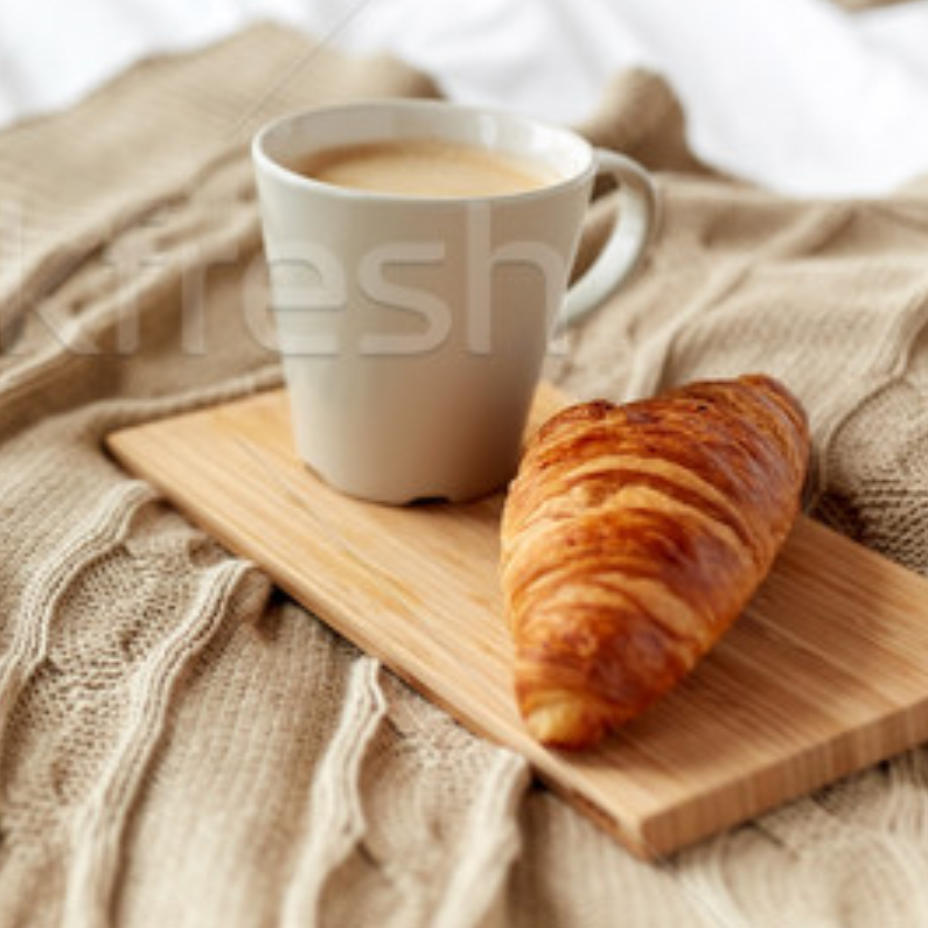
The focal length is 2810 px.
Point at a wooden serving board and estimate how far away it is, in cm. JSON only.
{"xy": [698, 740], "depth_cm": 66.0}
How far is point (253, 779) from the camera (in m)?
0.67
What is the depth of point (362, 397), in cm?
76.0
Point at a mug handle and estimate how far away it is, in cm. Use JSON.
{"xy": [618, 243], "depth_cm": 80.9}
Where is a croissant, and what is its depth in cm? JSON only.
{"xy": [642, 544], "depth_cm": 66.6}
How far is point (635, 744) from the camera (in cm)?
66.0
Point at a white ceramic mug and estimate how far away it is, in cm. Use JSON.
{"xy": [428, 292], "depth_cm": 74.1}
